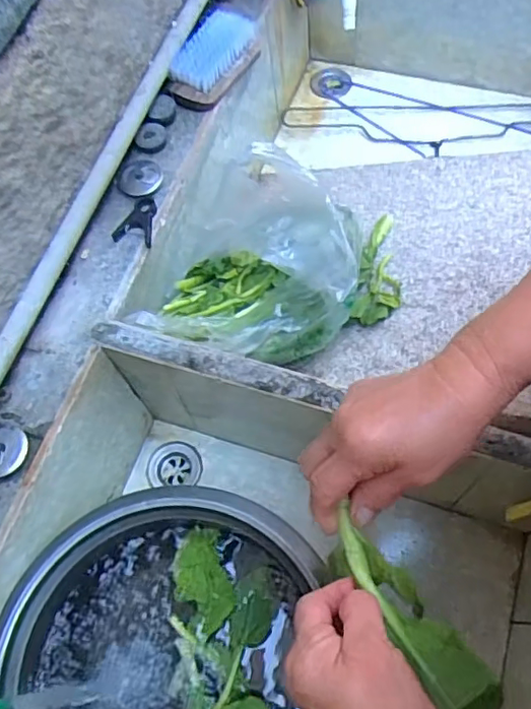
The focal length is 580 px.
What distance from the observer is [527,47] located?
826mm

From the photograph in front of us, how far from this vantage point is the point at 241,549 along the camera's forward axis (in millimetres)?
567

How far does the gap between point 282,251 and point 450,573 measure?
37.8cm

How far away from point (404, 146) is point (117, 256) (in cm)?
50.0

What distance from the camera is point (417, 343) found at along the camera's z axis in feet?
1.893

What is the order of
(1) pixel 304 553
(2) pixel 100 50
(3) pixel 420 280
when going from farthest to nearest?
(3) pixel 420 280
(2) pixel 100 50
(1) pixel 304 553

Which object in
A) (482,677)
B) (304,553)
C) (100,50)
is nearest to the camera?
(482,677)

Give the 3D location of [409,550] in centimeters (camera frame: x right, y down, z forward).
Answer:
(15.4, 20.9, 61.9)

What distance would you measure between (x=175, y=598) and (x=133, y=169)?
44.0cm

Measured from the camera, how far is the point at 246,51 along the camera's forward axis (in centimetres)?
69.0

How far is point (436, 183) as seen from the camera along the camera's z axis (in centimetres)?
67.6

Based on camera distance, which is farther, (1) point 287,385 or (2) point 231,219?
(2) point 231,219

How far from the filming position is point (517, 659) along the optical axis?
53.7 cm

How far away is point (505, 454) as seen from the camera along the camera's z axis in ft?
1.554

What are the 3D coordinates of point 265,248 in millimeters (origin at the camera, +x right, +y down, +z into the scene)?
(0, -105, 581)

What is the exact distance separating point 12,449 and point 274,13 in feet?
2.132

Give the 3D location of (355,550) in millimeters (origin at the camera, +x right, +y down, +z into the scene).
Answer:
(59, 128, 379)

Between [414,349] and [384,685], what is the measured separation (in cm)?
33.9

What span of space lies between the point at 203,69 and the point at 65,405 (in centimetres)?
39.8

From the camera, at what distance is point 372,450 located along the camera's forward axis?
1.096 feet

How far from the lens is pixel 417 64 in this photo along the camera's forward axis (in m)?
0.917

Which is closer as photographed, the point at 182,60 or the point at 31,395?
the point at 31,395

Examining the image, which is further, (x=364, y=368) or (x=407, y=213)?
(x=407, y=213)
